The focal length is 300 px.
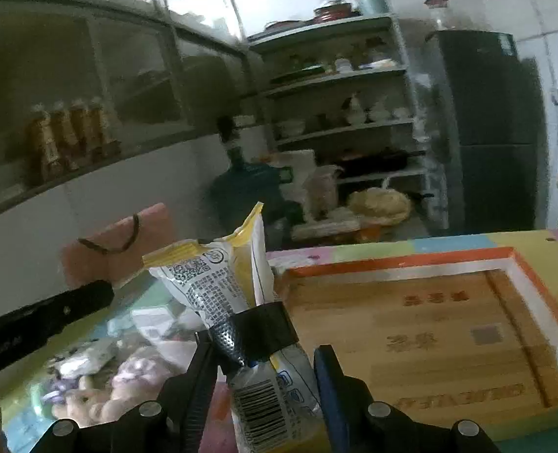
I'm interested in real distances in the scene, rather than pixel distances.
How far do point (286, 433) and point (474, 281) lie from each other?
0.308 m

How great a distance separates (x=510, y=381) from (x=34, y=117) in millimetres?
857

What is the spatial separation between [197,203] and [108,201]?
42.6cm

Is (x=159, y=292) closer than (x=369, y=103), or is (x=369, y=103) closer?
(x=159, y=292)

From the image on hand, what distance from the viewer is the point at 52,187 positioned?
20.01 inches

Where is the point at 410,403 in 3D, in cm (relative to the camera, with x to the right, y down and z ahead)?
(10.2, 13.0, 18.4)

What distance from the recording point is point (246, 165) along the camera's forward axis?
112.7cm

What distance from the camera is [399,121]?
1.783 m

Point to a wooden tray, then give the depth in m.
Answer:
[446,325], 0.251 m

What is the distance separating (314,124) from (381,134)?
1.598ft

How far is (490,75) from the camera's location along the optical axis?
1.311 meters

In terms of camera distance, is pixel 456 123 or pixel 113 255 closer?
pixel 113 255

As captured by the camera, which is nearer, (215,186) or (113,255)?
(113,255)

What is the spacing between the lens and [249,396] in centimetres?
10.0

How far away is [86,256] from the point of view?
17.7cm

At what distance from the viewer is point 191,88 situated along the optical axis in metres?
1.318

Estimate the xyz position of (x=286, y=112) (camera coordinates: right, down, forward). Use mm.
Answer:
(61, -863, 2159)

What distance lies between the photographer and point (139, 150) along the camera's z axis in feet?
2.639
